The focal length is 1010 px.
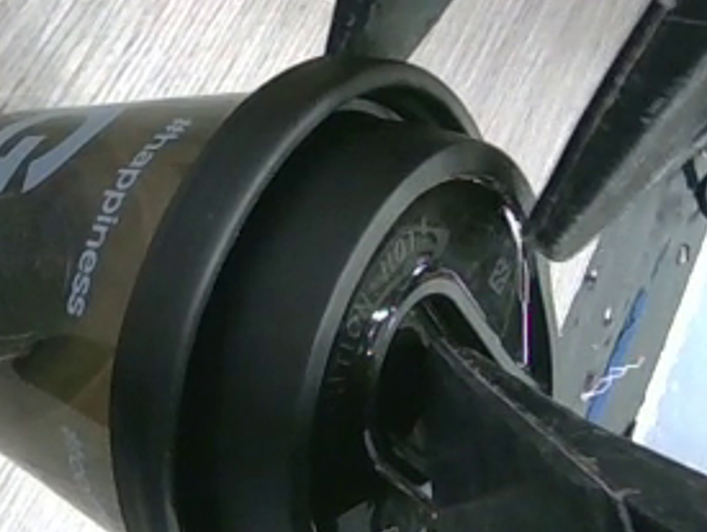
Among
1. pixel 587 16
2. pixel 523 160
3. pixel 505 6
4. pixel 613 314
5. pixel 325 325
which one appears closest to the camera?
pixel 325 325

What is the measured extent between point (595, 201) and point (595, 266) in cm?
33.3

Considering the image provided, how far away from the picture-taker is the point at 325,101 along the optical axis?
0.422ft

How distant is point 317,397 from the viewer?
11.8 centimetres

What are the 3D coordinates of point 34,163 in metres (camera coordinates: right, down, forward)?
(-0.051, -0.017, 0.157)

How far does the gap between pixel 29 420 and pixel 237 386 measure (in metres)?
0.04

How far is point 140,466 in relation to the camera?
4.68 inches

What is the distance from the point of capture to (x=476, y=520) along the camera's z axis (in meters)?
0.12

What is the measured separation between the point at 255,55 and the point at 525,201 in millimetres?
127

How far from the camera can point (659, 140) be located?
13.7cm

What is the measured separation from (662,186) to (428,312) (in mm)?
397

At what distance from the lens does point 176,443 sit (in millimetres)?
119

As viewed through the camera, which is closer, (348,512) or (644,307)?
(348,512)

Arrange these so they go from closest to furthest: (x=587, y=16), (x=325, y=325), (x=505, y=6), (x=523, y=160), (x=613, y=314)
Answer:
(x=325, y=325) → (x=505, y=6) → (x=523, y=160) → (x=587, y=16) → (x=613, y=314)

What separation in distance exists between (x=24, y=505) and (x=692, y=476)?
6.60 inches

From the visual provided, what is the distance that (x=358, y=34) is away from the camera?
0.15 meters

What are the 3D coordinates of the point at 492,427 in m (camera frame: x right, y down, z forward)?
(0.015, 0.018, 0.119)

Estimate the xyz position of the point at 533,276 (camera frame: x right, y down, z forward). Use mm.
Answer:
(27, 1, 161)

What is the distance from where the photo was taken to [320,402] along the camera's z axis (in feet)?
0.39

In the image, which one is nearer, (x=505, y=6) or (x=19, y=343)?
(x=19, y=343)

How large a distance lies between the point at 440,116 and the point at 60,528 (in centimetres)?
14.1

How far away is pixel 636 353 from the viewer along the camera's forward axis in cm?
51.5

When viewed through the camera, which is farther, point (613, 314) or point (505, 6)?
point (613, 314)
